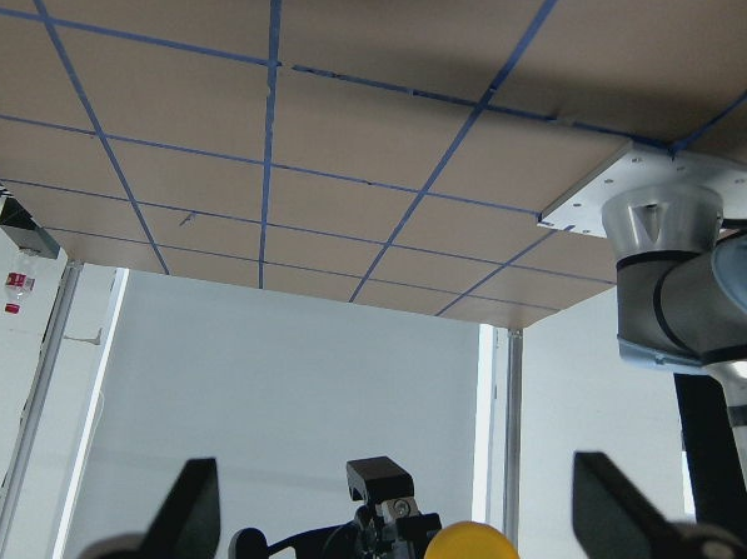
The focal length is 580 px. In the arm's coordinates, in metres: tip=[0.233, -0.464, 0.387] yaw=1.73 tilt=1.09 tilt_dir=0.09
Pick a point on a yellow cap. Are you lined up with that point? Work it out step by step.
Yellow cap: at (464, 539)
Where the gripper would land if lowered straight down: above the picture
Error right in the picture ≈ 0.038 m
Error up in the picture ≈ -0.092 m
Picture right, in the arm's axes = (cos(yaw), sin(yaw)) = (cos(1.73), sin(1.73)) = (-0.159, 0.987)
Picture up, in the arm's axes = (-sin(yaw), cos(yaw)) = (-0.987, -0.159)
Move = error right × picture right + error up × picture up = 0.038 × (-0.159, 0.987) + (-0.092) × (-0.987, -0.159) = (0.085, 0.052) m
Goal = tip + move = (0.233, -0.464) + (0.085, 0.052) = (0.318, -0.412) m
Distance to move = √(0.085² + 0.052²) = 0.100 m
Lined up (within 0.02 m)? 0.100 ≥ 0.02, so no
